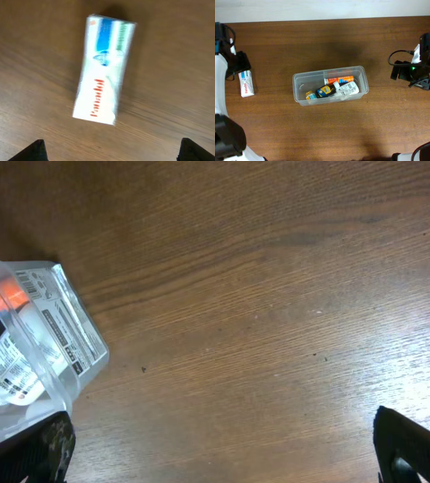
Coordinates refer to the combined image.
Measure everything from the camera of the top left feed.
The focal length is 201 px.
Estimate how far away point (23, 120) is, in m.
0.27
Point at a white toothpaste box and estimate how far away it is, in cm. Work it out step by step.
Position in the image: (102, 69)
Opposite edges: (91, 120), (112, 18)
Size in the image = √((112 − 91)² + (120 − 18)²) = 104 px
Actual size ≈ 12.0 cm
Distance from the camera = focal length × actual size ÷ size in the image = 201 × 12.0 ÷ 104 = 23.2 cm
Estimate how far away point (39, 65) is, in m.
0.26
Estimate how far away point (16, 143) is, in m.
0.28
